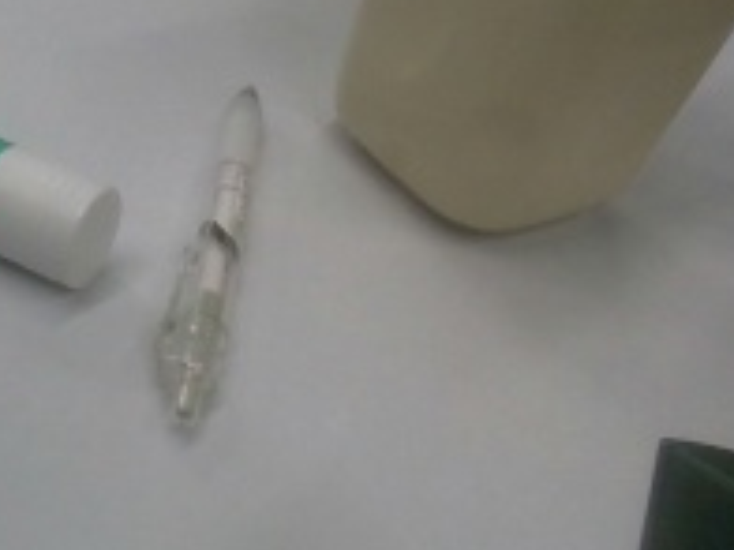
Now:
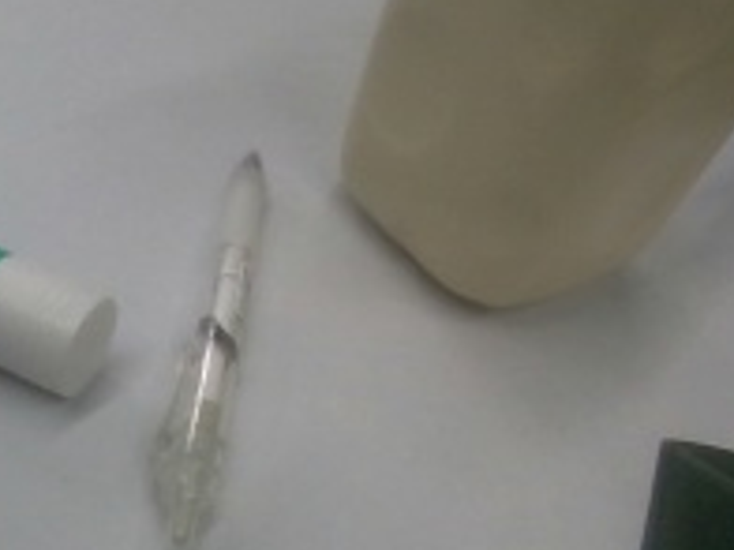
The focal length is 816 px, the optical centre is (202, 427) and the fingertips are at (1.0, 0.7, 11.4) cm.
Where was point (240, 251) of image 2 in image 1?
[240, 167]
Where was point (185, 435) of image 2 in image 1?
[188, 319]
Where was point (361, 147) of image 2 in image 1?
[356, 79]
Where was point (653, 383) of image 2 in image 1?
[638, 315]
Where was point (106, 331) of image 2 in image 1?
[110, 226]
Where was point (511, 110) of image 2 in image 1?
[505, 22]
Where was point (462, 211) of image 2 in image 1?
[456, 130]
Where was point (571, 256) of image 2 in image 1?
[560, 178]
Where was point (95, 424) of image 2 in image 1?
[99, 316]
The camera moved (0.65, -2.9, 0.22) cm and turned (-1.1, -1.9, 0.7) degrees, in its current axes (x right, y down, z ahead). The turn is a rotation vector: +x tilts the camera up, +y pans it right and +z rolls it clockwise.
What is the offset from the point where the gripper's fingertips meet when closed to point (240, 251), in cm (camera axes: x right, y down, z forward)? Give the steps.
Same point in image 1: (240, 167)
Lens distortion: small
Without the rotation = (240, 167) rotated by (1.1, 1.9, -0.7) degrees = (264, 148)
Shift in y = 148 - 251 = -103 px
Pixels from centre = 148 - 427 = -279 px
Depth = (focal length * move down - pixels from centre * move ahead) / shift = (816 * (-2.9) - (-279) * 0.22) / (-103) = (-2366.4 - (-61.38)) / (-103) = -2305.02 / (-103) = 22.4 cm
Right of the camera = (x - centre x) * depth / focal length = (240 - 202) * 22.4 / 816 = 1.0 cm
Down from the camera = (y - centre y) * depth / focal length = (251 - 427) * 22.4 / 816 = -4.8 cm
Offset = (right, down, depth) - fingertips = (1.0, -4.8, 22.4) - (1.0, 0.7, 11.4) = (0.0, -5.5, 11.0) cm
Between the fingers? no
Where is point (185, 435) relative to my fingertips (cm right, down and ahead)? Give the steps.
Same point in image 1: (188, 319)
Lens distortion: small
Without the rotation = (188, 319) rotated by (1.1, 1.9, -0.7) degrees = (214, 303)
Shift in y = 303 - 435 = -132 px
Pixels from centre = 303 - 427 = -124 px
Depth = (focal length * move down - pixels from centre * move ahead) / shift = (816 * (-2.9) - (-124) * 0.22) / (-132) = (-2366.4 - (-27.28)) / (-132) = -2339.12 / (-132) = 17.7 cm
Right of the camera = (x - centre x) * depth / focal length = (185 - 202) * 17.7 / 816 = -0.4 cm
Down from the camera = (y - centre y) * depth / focal length = (435 - 427) * 17.7 / 816 = 0.2 cm
Offset = (right, down, depth) - fingertips = (-0.4, 0.2, 17.7) - (1.0, 0.7, 11.4) = (-1.4, -0.5, 6.3) cm
Between the fingers? no
